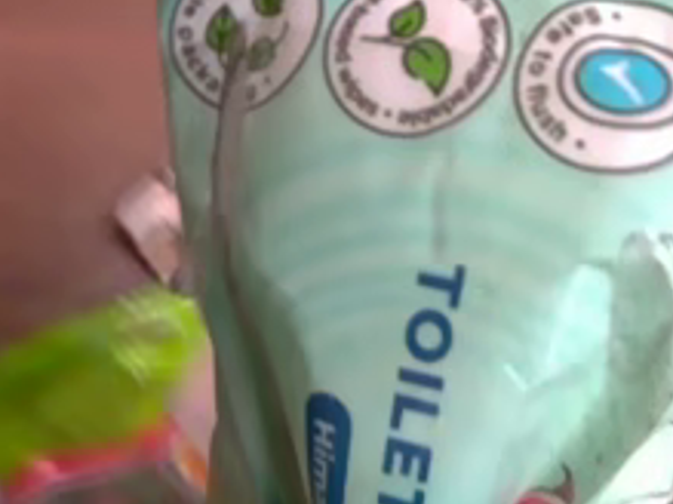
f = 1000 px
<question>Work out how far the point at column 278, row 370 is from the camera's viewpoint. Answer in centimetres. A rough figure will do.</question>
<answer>around 9 cm</answer>
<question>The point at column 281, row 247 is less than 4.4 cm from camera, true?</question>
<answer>no</answer>
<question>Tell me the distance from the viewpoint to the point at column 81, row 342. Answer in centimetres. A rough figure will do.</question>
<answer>around 39 cm</answer>
